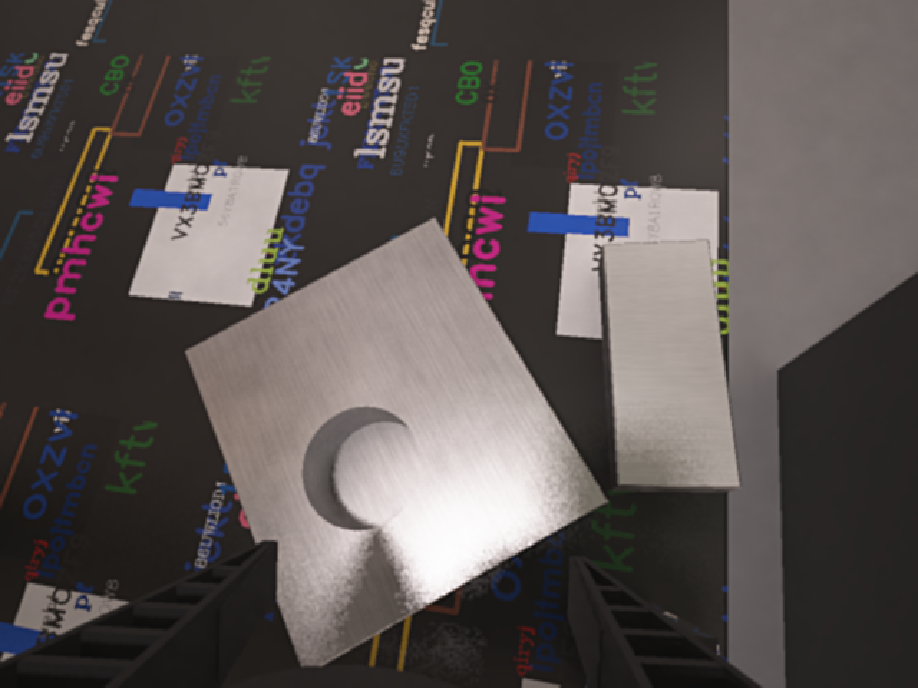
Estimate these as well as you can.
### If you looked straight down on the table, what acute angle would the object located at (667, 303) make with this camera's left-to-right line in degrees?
89 deg

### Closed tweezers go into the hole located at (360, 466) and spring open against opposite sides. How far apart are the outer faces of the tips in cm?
5 cm

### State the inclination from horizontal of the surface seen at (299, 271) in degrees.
0 deg

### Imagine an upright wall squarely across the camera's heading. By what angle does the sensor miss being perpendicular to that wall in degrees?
20 deg

